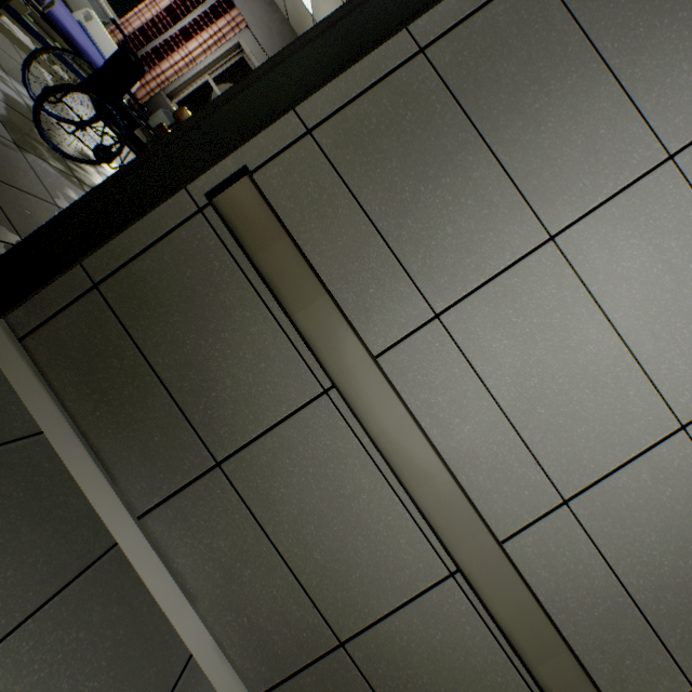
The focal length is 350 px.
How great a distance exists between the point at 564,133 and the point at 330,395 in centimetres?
125

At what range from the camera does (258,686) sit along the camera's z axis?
1310mm

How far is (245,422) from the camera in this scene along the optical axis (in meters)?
1.29

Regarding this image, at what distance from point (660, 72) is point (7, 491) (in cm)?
257

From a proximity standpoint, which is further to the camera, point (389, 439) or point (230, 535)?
point (230, 535)

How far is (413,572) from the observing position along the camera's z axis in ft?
4.19

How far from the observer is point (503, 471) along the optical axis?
1.25 meters

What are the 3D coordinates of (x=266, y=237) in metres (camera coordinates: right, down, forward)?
(-0.28, -0.38, 1.22)

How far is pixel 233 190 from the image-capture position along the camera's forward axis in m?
1.23

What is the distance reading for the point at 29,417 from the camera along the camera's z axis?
4.23ft

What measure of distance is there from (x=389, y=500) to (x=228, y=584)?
0.69 metres

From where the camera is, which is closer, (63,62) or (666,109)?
(666,109)

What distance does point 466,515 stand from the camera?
3.99 feet

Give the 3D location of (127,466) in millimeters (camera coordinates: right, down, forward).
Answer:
(-831, 458, 1313)

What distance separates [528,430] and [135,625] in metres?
1.52

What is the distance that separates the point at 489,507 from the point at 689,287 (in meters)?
1.05

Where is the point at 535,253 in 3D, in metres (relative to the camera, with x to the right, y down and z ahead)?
(0.68, -0.33, 1.23)

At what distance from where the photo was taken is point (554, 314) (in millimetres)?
1235

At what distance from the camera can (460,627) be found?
1273 millimetres

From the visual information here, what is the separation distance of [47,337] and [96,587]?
2.97 ft
